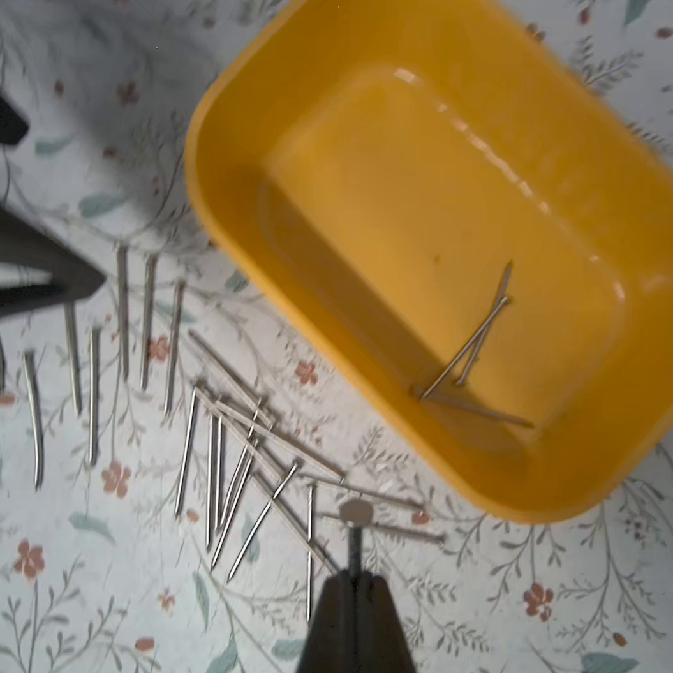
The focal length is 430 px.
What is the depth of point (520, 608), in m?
0.244
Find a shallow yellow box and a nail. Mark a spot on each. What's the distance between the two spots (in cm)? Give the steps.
Shallow yellow box: pixel (402, 150), depth ≈ 25.6 cm
Nail: pixel (504, 281), depth ≈ 25.2 cm
Difference across the image ≈ 9.4 cm
Depth difference = 25.6 - 25.2 = 0.4 cm
Distance = sqrt(difference across the image^2 + depth difference^2) = sqrt(9.4^2 + 0.4^2) = 9.4 cm
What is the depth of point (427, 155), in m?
0.256
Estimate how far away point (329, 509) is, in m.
0.245
